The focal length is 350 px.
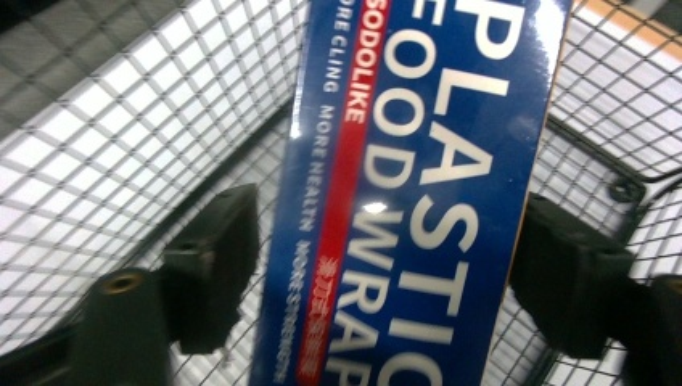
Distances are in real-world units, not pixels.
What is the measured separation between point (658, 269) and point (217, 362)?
0.250m

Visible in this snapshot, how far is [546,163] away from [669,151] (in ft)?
0.254

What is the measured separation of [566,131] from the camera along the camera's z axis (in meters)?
0.222

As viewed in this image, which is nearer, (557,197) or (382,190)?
(382,190)

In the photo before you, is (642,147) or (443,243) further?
(642,147)

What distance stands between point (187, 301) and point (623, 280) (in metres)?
0.077

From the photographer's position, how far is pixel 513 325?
188 millimetres

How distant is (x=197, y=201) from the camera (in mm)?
207

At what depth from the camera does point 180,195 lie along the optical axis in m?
0.204

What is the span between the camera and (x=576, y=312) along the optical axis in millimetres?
62

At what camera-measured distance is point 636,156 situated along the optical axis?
0.702ft

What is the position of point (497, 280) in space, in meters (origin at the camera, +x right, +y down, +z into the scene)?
(0.028, 0.015, 0.061)

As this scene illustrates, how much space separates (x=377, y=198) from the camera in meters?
0.060

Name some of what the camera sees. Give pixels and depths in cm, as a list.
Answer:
- box [419,200]: 6.0 cm

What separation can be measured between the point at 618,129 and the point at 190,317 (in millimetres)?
262

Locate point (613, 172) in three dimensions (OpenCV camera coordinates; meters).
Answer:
(0.168, -0.012, 0.213)

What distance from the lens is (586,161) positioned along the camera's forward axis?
216 millimetres
